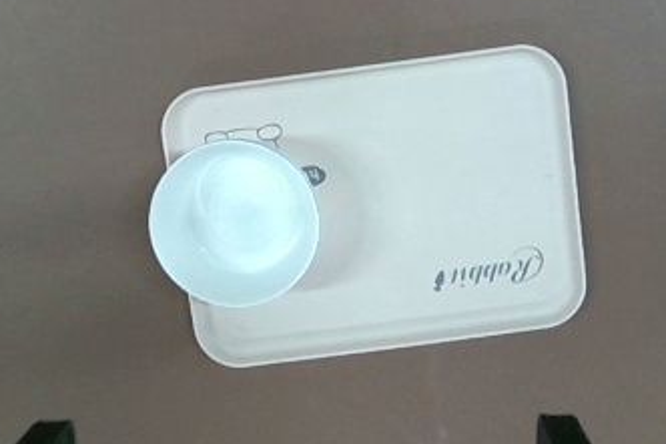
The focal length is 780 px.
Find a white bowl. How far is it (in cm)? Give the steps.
Position in the image: (235, 207)
Endpoints: (149, 224), (317, 224)
Size in the image = 317 − 149 = 168 px
Actual size ≈ 11.9 cm
Distance from the camera = focal length × actual size / size in the image = 780 × 11.9 / 168 = 55.2 cm
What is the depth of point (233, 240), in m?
0.584
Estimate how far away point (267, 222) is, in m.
0.582
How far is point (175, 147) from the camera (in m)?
0.591
